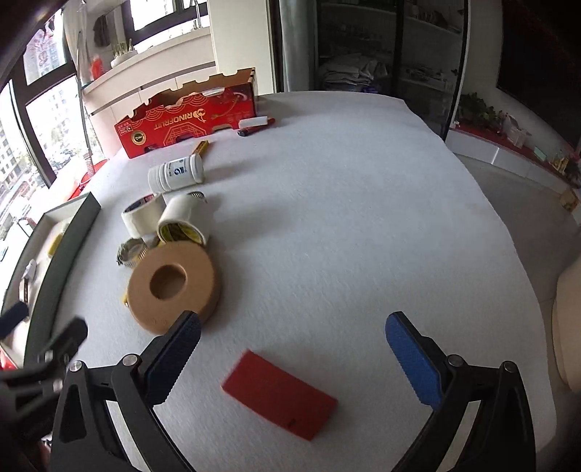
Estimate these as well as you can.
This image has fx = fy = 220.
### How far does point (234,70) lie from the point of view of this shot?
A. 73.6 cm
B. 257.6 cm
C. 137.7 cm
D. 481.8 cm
A. 73.6 cm

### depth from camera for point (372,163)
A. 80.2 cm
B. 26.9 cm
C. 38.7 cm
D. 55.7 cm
B. 26.9 cm

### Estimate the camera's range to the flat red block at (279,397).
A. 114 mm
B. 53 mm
A. 114 mm

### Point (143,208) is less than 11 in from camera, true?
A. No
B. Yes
B. Yes

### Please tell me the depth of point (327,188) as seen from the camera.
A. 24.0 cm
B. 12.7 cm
A. 24.0 cm

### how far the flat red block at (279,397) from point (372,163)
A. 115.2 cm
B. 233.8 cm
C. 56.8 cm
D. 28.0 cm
D. 28.0 cm

